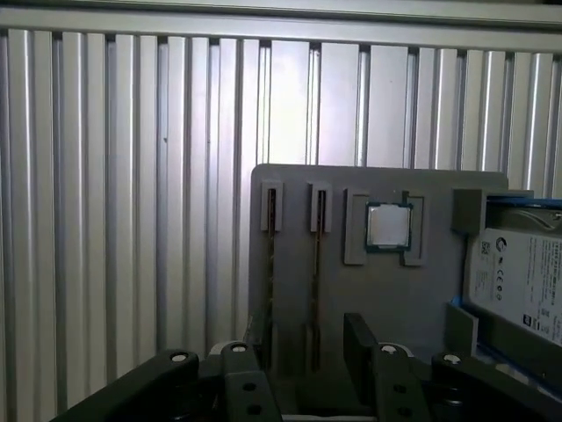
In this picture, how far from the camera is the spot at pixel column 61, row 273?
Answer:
0.276m
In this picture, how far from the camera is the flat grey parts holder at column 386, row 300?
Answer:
0.277m
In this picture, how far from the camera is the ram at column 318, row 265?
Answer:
0.269m
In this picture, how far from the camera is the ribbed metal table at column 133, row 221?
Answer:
0.274m
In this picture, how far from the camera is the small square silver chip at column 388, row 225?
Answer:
0.262m
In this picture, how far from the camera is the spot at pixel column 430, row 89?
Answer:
0.275m
